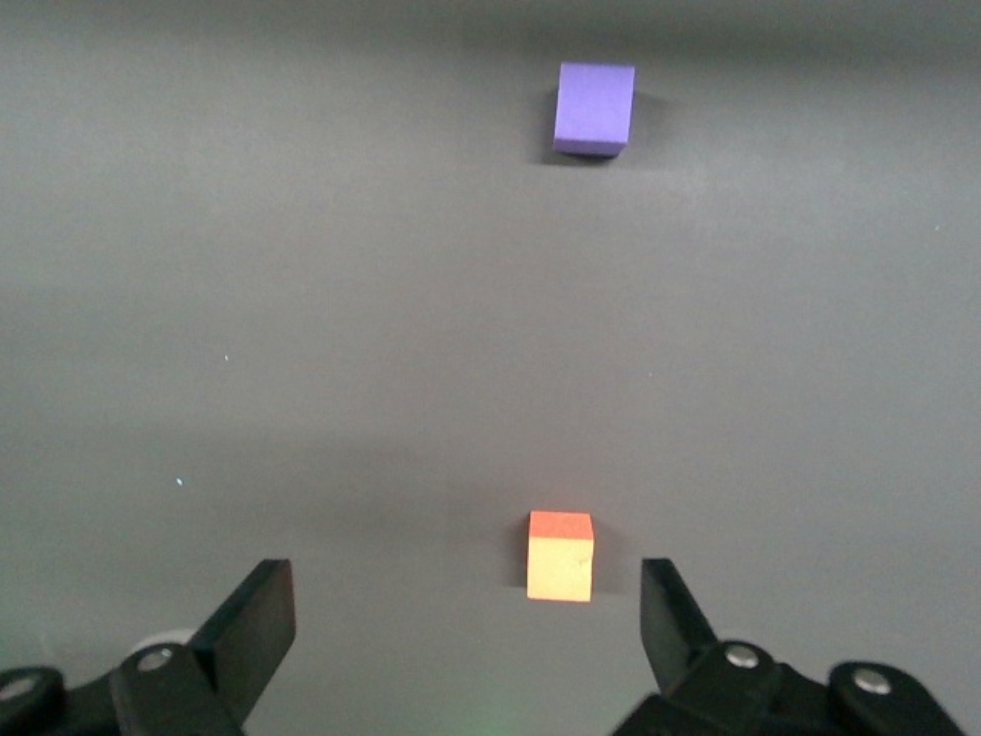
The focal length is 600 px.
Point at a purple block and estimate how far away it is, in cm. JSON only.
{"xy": [593, 91], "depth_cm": 48.6}
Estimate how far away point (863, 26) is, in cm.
51.2
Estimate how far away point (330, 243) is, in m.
0.583
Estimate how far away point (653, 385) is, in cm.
57.9
